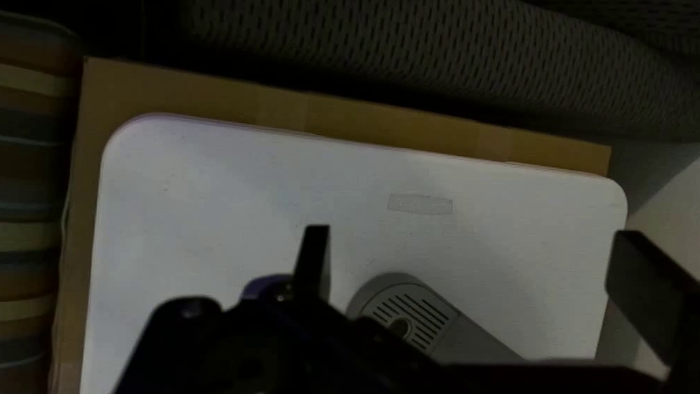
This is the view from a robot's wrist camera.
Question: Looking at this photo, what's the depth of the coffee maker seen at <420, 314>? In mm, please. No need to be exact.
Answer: It's 564 mm away.

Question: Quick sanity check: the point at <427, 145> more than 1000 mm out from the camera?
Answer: No.

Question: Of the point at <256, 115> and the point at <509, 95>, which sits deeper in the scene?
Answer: My answer is the point at <509, 95>.

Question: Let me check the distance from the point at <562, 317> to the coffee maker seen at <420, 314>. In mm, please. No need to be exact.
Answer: 222 mm or so.

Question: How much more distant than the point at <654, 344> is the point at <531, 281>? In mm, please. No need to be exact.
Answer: 497 mm.

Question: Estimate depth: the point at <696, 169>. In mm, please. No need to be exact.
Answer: The camera is 796 mm from the point at <696, 169>.

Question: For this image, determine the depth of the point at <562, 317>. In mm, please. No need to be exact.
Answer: That's 659 mm.

